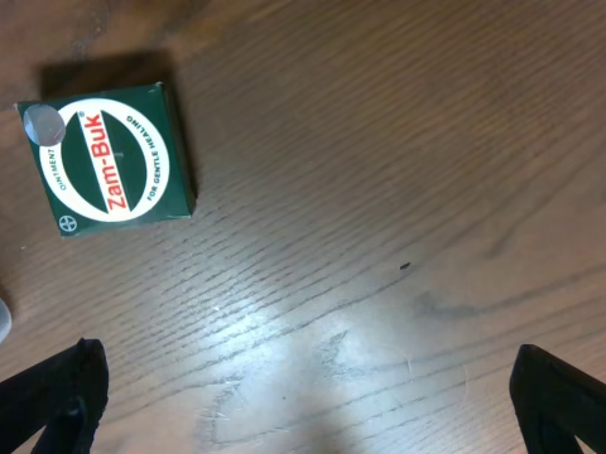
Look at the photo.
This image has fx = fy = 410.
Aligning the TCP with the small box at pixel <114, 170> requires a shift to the left.
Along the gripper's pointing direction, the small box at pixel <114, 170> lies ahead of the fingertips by 4in.
